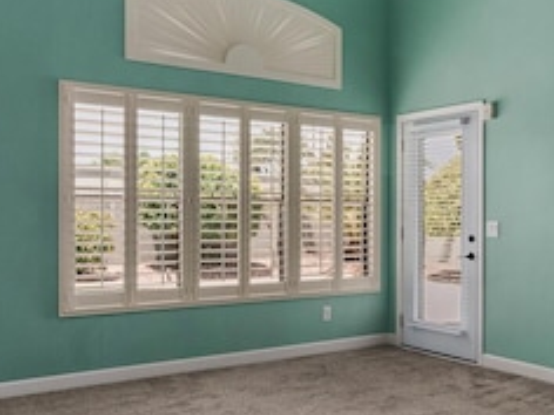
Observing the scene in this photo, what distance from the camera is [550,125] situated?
196 inches

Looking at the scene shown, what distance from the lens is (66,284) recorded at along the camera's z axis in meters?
4.95

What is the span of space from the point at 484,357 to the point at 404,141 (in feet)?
6.48

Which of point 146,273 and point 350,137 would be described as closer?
point 146,273

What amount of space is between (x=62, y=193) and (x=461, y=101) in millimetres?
3071

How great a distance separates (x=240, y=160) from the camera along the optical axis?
561 cm

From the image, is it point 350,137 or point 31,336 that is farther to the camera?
point 350,137

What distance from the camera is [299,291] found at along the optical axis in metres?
5.89

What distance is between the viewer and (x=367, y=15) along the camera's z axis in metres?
6.31

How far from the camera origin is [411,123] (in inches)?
245

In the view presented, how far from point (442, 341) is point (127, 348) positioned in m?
2.48

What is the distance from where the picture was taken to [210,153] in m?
5.49

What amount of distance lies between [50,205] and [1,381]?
1.16 m

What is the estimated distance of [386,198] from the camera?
21.1 feet

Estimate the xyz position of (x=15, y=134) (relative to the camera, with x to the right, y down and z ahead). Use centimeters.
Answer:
(-166, -46, 483)

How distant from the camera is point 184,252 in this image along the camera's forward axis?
5.39 metres

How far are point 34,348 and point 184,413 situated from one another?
120 centimetres

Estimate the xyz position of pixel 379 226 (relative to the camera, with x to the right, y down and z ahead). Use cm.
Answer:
(92, 17, 635)

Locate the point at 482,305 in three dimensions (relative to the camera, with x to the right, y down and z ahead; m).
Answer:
(1.60, 0.76, 5.49)

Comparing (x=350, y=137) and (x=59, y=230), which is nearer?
(x=59, y=230)

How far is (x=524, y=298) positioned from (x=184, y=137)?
9.02ft
